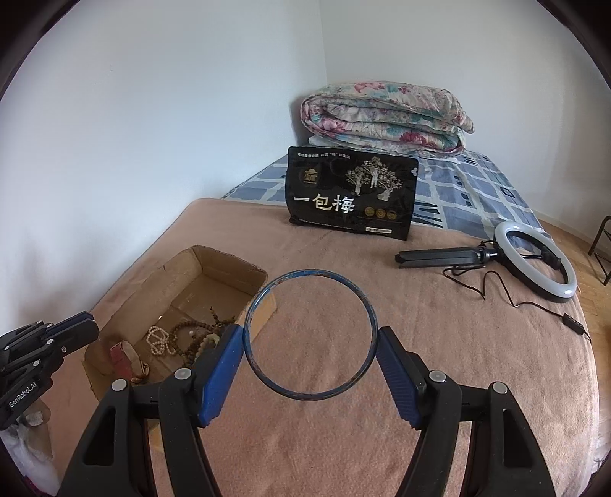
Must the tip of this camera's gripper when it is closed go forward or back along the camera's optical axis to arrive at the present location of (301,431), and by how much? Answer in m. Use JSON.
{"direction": "forward", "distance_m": 0.068}

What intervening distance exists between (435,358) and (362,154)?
32.8cm

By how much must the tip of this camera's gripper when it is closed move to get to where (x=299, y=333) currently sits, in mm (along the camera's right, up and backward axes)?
(-10, -49, -160)

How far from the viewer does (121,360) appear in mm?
195

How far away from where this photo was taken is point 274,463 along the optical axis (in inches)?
6.71

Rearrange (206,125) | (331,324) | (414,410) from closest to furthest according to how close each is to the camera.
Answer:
(414,410) < (331,324) < (206,125)

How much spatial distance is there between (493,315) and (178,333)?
18.41 inches

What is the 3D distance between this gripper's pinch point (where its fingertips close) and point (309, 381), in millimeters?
144

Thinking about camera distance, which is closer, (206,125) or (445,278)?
(445,278)

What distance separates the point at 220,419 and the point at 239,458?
0.051m

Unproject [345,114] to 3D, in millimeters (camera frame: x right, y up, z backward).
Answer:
(163, 642, -844)

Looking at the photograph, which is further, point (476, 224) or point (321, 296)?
point (476, 224)

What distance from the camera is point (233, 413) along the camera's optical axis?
0.701 feet

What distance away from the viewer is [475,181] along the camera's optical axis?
2.225 ft

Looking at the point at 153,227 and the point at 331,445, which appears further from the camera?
the point at 153,227

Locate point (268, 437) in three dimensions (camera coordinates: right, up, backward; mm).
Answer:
(-40, -177, -192)

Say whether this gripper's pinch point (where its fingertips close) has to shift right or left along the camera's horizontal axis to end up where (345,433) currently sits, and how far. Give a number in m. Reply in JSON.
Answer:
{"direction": "right", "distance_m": 0.038}

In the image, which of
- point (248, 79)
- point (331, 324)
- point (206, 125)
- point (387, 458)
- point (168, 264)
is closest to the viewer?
point (387, 458)

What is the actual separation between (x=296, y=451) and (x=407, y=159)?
433 millimetres

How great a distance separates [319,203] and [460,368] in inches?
13.82

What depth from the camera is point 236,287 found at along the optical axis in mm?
345

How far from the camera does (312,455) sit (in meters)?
0.176

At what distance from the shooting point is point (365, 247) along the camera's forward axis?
1.324 ft

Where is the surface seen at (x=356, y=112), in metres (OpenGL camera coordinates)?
(0.209, 0.646, -0.828)

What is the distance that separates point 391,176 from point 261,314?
1.002 ft

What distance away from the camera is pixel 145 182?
0.419 metres

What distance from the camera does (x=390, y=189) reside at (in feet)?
1.226
